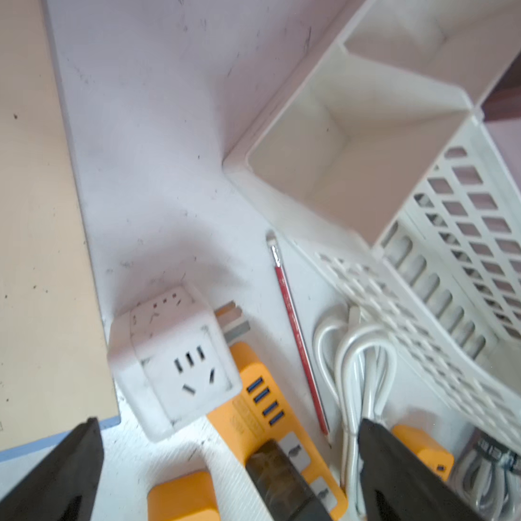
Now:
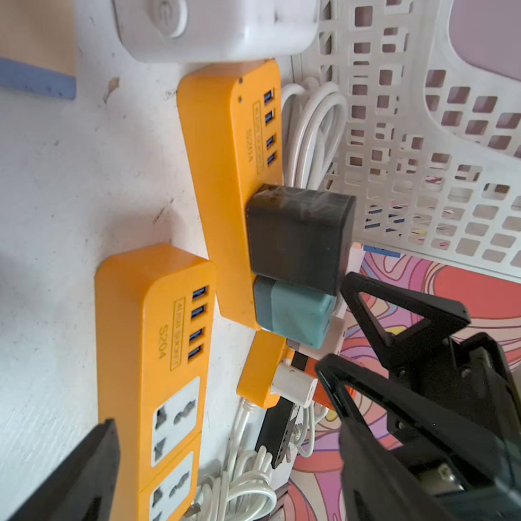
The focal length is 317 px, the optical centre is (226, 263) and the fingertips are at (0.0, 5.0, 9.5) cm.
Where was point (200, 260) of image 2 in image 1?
[197, 509]
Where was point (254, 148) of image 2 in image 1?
[244, 424]
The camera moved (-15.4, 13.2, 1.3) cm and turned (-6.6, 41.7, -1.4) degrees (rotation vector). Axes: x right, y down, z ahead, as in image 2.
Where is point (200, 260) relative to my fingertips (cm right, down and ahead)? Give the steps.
Same point in image 1: (197, 509)
Lens distortion: small
Without the rotation = (197, 509) rotated by (6.6, -41.7, 1.4) degrees = (-101, 540)
Shift in x = -101 - 200 = -301 px
Pixels from centre = -101 - 226 = -327 px
Depth = (focal length * move right - pixels from centre * move ahead) / shift = (317 * (-15.4) - (-327) * 1.3) / (-301) = (-4881.8 - (-425.1)) / (-301) = -4456.7 / (-301) = 14.8 cm
Right of the camera = (x - centre x) * depth / focal length = (200 - 226) * 14.8 / 317 = -1.2 cm
Down from the camera = (y - centre y) * depth / focal length = (260 - 263) * 14.8 / 317 = -0.1 cm
Offset = (right, down, depth) - fingertips = (-1.2, -0.1, 14.8) - (0.0, 5.0, 9.5) = (-1.2, -5.1, 5.3) cm
Is that point where the fingertips would close? no
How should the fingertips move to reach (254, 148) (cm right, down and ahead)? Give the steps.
Same point in image 1: (244, 424)
Lens distortion: small
Without the rotation = (244, 424) rotated by (6.6, -41.7, 1.4) degrees = (-24, 412)
Shift in x = -24 - 254 = -278 px
Pixels from centre = -24 - 226 = -250 px
Depth = (focal length * move right - pixels from centre * move ahead) / shift = (317 * (-15.4) - (-250) * 1.3) / (-278) = (-4881.8 - (-325)) / (-278) = -4556.8 / (-278) = 16.4 cm
Right of the camera: about 1.5 cm
Down from the camera: about -5.6 cm
Offset = (right, down, depth) - fingertips = (1.5, -5.6, 16.4) - (0.0, 5.0, 9.5) = (1.5, -10.6, 6.9) cm
Is that point where the fingertips would close? no
